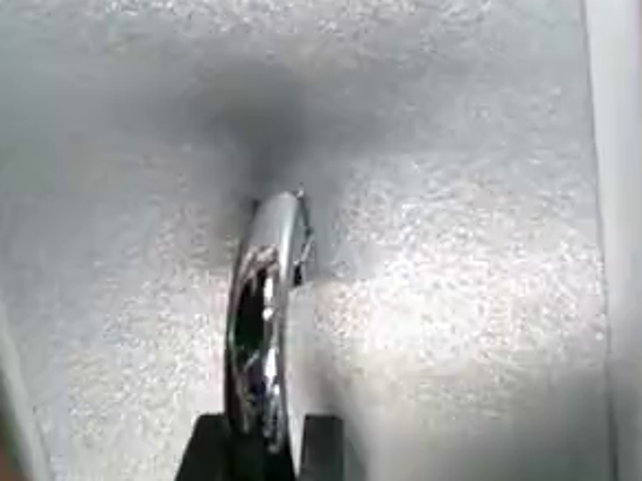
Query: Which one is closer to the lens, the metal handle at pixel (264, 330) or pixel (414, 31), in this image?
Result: the metal handle at pixel (264, 330)
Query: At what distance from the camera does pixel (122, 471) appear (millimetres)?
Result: 184 millimetres
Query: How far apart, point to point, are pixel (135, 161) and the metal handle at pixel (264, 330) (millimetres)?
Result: 52 millimetres
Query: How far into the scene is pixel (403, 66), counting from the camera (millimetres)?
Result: 157 millimetres
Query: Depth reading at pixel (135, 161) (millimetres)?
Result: 165 millimetres
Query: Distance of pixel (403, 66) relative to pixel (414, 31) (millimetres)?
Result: 7 millimetres
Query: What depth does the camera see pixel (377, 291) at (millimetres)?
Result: 169 millimetres
